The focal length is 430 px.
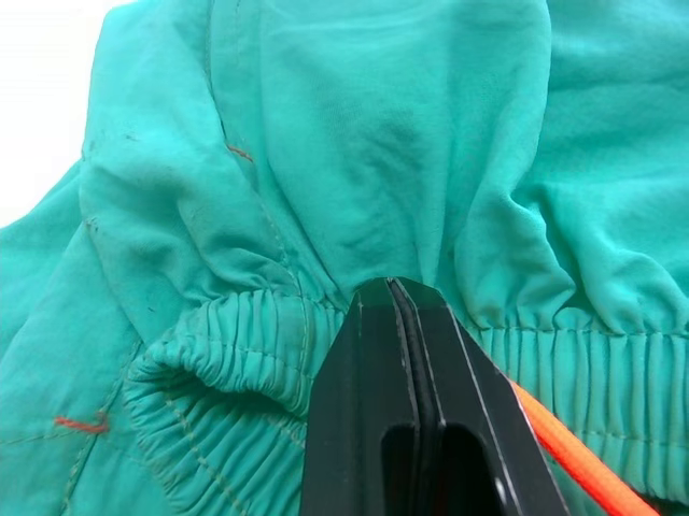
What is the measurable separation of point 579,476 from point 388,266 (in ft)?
0.17

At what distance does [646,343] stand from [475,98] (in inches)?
2.46

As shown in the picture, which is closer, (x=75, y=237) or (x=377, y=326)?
(x=377, y=326)

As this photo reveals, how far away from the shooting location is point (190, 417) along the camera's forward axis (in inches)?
3.22

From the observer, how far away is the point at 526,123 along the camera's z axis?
3.58 inches

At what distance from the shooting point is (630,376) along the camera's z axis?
0.08 m

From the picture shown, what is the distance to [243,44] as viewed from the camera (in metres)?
0.12

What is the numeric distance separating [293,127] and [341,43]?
25mm

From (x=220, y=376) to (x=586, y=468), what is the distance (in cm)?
6.4

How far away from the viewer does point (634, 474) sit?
0.248 feet

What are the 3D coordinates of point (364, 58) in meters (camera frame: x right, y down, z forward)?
(0.005, -0.047, 0.101)

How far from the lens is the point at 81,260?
0.10m

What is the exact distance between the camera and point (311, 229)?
98mm

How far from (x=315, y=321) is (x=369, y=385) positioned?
3.5cm

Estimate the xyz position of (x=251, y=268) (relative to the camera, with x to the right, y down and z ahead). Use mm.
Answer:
(-21, 2, 96)

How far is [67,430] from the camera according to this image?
8.4 cm

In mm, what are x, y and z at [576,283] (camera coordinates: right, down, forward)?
(50, 6, 92)

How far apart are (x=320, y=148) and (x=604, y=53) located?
0.07 metres

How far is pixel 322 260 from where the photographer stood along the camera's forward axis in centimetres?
9.8

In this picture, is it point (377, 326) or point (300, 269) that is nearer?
point (377, 326)
